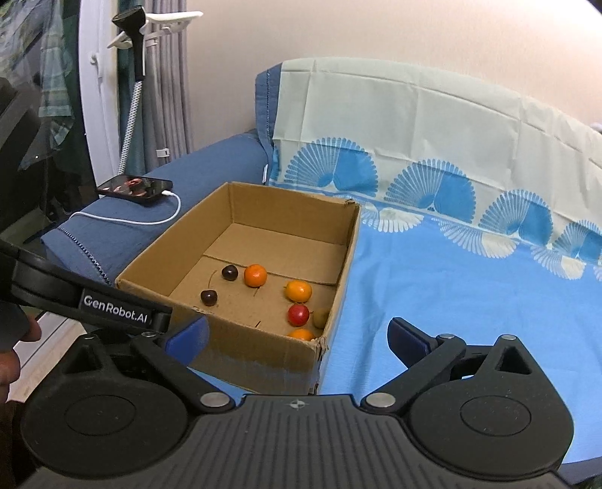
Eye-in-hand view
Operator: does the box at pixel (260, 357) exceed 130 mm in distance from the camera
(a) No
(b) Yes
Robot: (b) Yes
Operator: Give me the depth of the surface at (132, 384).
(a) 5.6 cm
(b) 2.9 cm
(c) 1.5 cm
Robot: (a) 5.6 cm
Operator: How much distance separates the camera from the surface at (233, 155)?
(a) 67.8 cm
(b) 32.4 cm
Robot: (a) 67.8 cm
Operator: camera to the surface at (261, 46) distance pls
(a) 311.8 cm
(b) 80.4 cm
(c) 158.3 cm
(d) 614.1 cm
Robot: (b) 80.4 cm
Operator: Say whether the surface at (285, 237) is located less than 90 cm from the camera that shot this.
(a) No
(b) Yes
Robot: (b) Yes
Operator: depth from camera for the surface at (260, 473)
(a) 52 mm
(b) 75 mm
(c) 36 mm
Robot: (c) 36 mm
